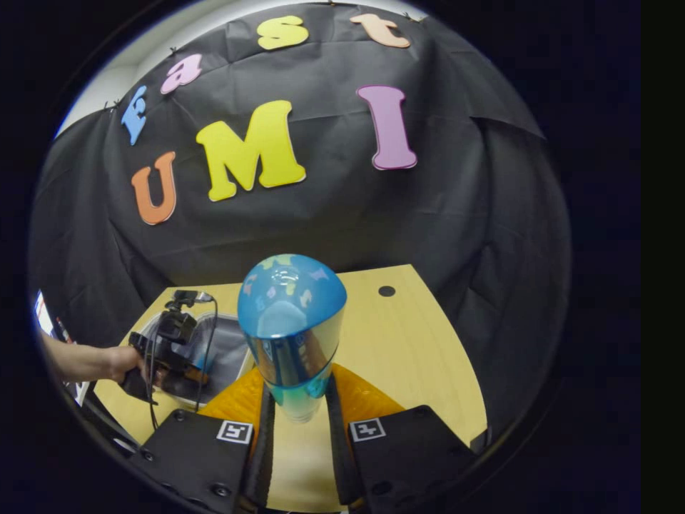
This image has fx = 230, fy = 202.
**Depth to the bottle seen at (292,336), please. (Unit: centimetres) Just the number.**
6.1

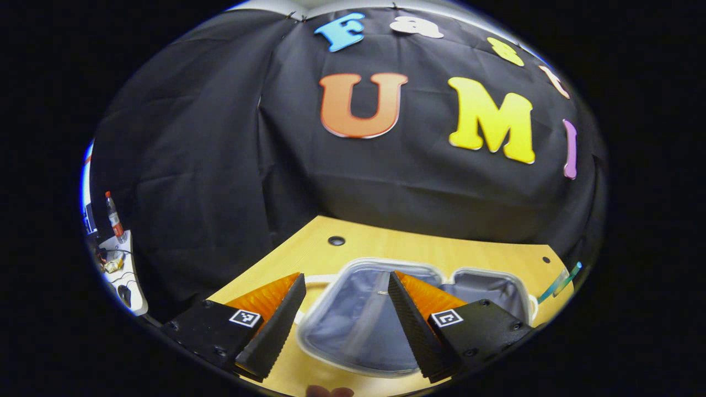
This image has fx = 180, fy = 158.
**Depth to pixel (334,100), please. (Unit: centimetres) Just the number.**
49.5

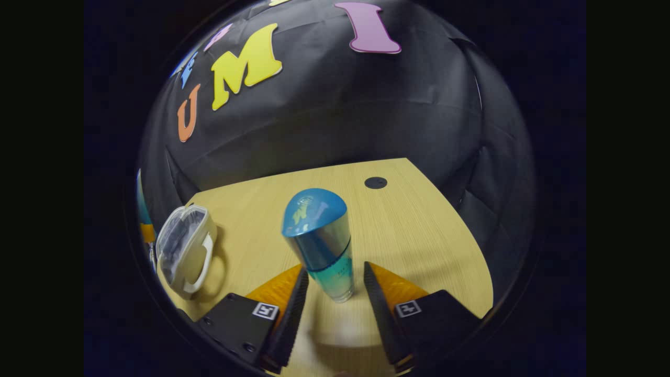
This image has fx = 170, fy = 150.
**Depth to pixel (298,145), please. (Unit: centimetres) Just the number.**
50.2

